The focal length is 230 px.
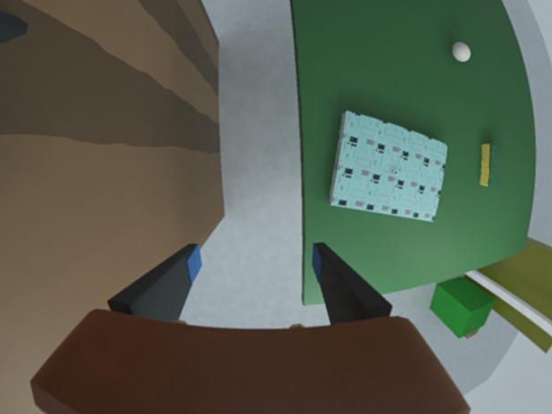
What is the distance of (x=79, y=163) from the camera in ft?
0.75

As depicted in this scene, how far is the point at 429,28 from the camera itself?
0.33 m

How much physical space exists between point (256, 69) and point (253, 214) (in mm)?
871

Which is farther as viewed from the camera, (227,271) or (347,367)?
(227,271)

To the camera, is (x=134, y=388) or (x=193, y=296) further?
(x=193, y=296)

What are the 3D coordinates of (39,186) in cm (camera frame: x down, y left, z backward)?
(-2.3, 27.4, -15.6)

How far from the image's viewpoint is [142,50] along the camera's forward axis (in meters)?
0.35

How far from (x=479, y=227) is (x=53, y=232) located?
866 millimetres

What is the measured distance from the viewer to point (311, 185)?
39.6 centimetres

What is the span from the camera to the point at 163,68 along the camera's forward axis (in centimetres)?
46.9

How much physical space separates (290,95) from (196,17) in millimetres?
692

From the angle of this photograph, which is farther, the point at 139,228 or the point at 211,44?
the point at 211,44

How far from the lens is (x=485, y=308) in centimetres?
106.1

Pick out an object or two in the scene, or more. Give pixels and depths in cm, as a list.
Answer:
- sponge (492, 165): 36.6 cm
- book (375, 165): 37.0 cm
- ball (461, 51): 30.4 cm

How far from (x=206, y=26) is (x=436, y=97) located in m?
1.02

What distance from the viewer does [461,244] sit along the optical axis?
0.44m

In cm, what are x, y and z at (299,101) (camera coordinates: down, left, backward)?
(-18.6, -4.3, -36.7)

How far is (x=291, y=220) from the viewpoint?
1341 mm
